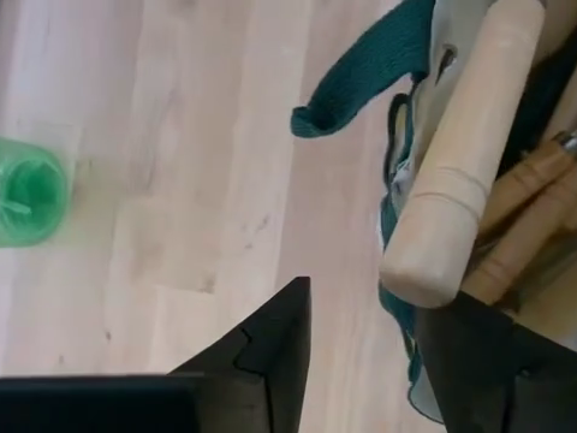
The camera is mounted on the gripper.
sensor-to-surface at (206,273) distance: 289 millimetres
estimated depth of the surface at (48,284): 338 millimetres
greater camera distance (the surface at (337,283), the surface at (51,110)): the surface at (51,110)
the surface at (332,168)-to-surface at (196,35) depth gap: 40 millimetres
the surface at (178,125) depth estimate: 302 millimetres
